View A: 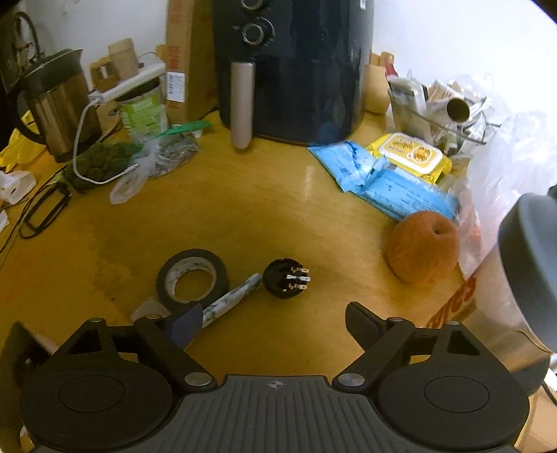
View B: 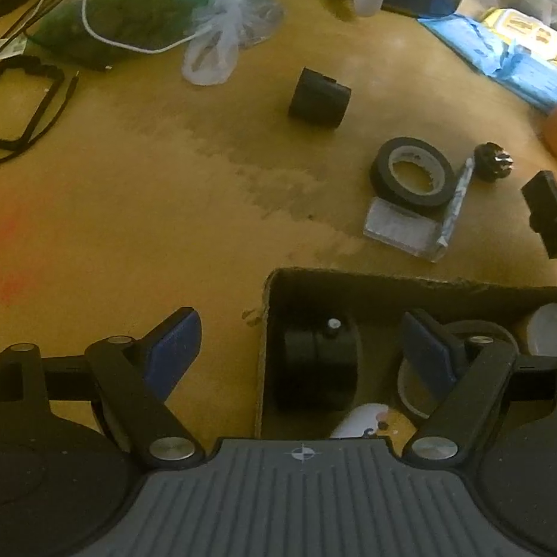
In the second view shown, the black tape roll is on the right.
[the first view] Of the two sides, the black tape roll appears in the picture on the left.
